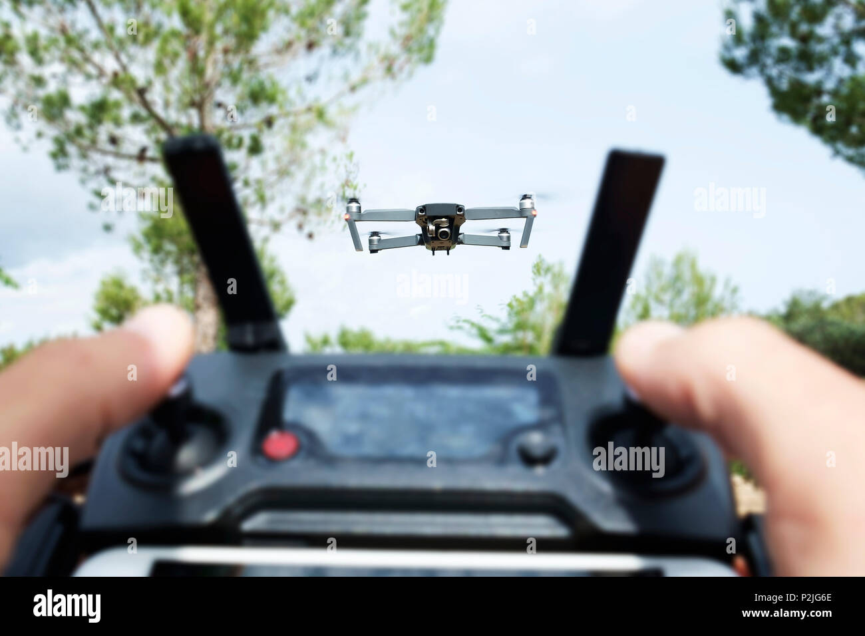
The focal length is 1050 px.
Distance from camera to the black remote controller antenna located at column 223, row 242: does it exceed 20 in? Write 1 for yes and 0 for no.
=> 0
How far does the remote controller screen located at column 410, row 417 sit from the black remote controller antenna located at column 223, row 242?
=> 6.8 cm.
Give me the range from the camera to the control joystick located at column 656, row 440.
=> 25.7 cm.
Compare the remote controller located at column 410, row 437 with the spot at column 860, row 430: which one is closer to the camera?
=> The spot at column 860, row 430.
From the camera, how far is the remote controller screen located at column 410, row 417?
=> 26.1 cm.
